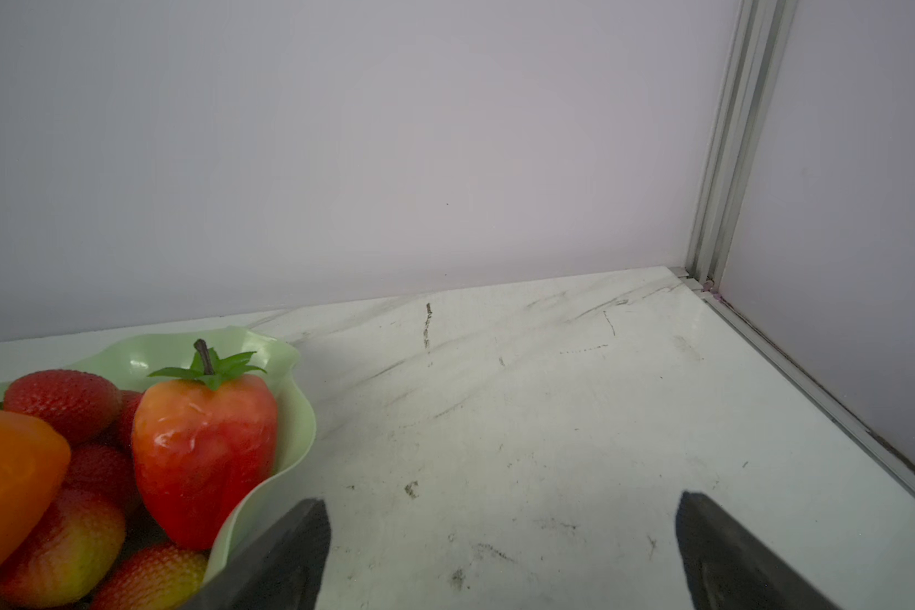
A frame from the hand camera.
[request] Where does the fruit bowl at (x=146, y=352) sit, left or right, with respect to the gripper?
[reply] left
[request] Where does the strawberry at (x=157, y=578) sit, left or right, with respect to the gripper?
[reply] left
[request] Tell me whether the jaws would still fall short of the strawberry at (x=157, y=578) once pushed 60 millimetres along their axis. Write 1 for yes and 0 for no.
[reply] 0
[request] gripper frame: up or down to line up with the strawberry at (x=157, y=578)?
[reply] down
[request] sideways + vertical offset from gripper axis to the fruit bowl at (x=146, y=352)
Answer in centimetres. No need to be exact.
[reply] left by 24, down by 6
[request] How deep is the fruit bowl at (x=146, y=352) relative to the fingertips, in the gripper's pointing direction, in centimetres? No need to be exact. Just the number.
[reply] 15
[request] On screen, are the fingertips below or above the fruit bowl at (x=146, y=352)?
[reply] below
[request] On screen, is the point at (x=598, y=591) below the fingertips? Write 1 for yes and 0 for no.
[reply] 1
